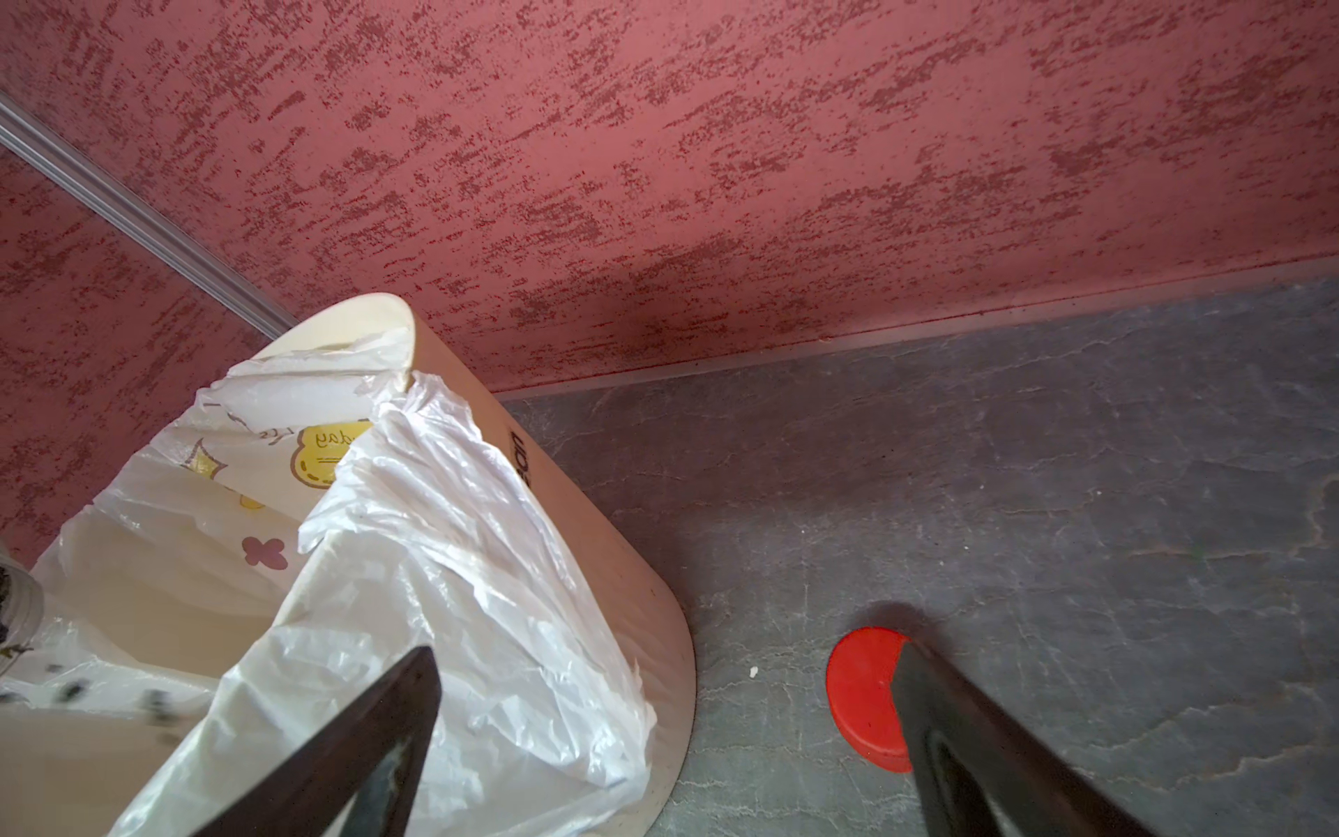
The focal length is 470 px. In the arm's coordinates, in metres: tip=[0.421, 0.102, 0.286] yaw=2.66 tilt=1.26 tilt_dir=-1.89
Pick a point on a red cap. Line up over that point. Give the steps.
Red cap: pixel (862, 664)
Where the gripper would land: (881, 815)
Gap right in the image ≈ 0.013 m (as if seen from straight overhead; perspective puts the point's pixel left of the landing spot)
Gap up in the image ≈ 0.063 m
Image right, in the arm's axes = (cos(yaw), sin(yaw)) = (cos(2.66), sin(2.66)) = (-0.886, 0.463)
Image up, in the arm's axes = (-sin(yaw), cos(yaw)) = (-0.463, -0.886)
Move = gap right × image right + gap up × image up = 0.013 × (-0.886, 0.463) + 0.063 × (-0.463, -0.886) = (-0.041, -0.050) m
Target = tip + move = (0.421, 0.102) + (-0.041, -0.050) = (0.380, 0.052) m
Distance to move = √((-0.041)² + (-0.050)²) = 0.065 m
Lined up before the move (within 0.02 m)? 0.065 ≥ 0.02, so no
